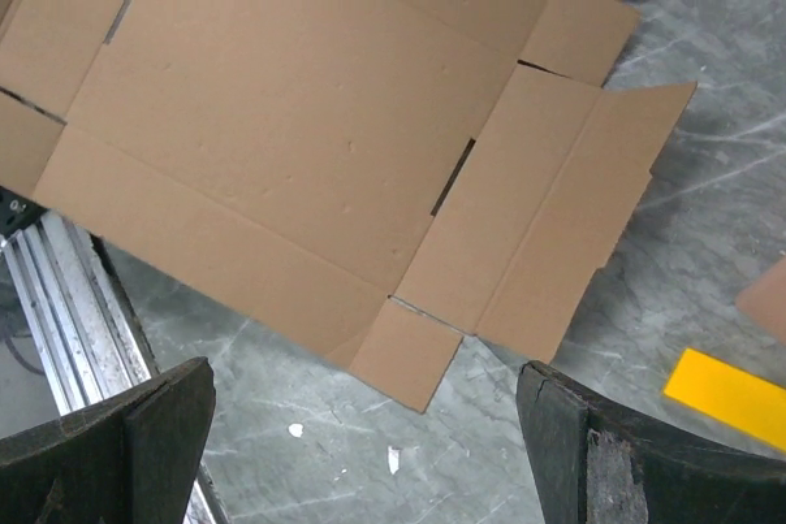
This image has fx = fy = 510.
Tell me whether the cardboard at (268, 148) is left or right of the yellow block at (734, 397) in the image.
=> left
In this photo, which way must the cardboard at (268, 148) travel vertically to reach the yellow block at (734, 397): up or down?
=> down
